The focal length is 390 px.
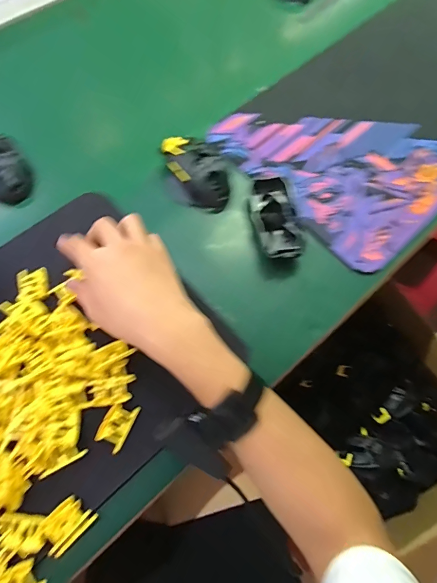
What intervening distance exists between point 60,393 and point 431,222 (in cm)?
48.9

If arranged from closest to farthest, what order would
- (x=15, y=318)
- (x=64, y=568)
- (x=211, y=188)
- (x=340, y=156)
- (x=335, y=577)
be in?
1. (x=335, y=577)
2. (x=64, y=568)
3. (x=15, y=318)
4. (x=211, y=188)
5. (x=340, y=156)

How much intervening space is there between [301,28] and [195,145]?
0.706 m

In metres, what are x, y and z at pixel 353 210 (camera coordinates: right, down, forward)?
(0.176, -0.105, 0.508)

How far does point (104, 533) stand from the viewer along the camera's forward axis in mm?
366

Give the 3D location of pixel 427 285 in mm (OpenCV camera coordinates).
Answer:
(563, -15, 1049)

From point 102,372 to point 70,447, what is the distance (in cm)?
7.6

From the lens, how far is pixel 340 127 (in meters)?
0.557

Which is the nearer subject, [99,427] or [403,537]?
[99,427]

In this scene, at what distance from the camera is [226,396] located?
1.060 feet

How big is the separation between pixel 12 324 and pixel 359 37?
658 mm

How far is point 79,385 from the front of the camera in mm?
397

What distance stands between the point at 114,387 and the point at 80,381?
35mm

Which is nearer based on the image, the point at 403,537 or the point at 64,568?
the point at 64,568

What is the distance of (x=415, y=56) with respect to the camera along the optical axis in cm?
62.1

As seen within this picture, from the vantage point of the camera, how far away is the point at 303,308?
0.466 m

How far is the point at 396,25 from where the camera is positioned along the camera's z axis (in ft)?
2.027

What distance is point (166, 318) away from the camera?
33.1 cm

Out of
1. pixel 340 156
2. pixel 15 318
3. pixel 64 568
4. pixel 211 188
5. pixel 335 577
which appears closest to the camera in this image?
pixel 335 577

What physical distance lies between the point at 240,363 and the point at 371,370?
0.593 m

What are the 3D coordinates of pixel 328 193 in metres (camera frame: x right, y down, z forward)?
(0.145, -0.129, 0.515)

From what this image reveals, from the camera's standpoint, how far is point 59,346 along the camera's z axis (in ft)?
1.355

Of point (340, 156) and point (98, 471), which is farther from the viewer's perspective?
point (340, 156)
